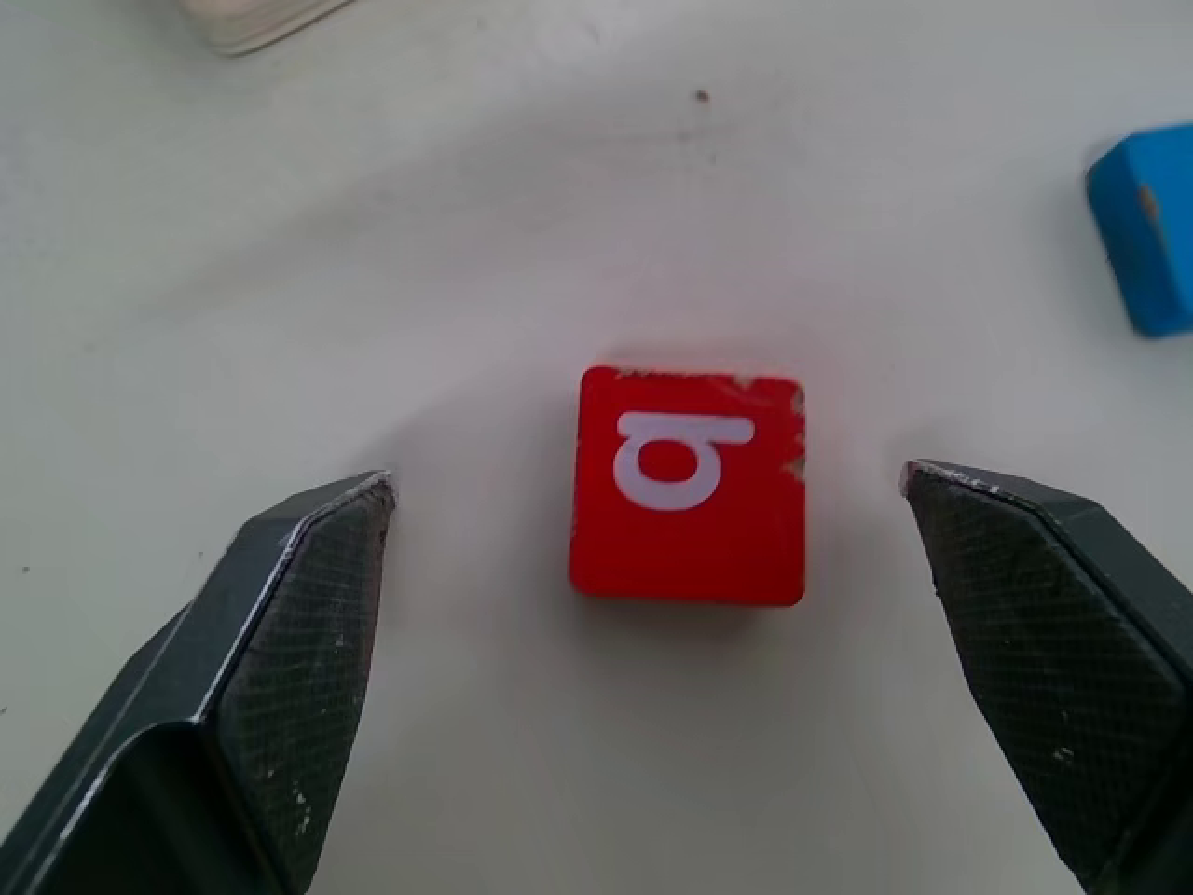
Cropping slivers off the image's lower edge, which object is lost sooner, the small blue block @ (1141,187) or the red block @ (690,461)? the red block
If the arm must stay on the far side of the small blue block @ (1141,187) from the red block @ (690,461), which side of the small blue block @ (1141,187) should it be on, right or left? right
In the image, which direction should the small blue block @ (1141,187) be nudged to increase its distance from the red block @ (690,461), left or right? right
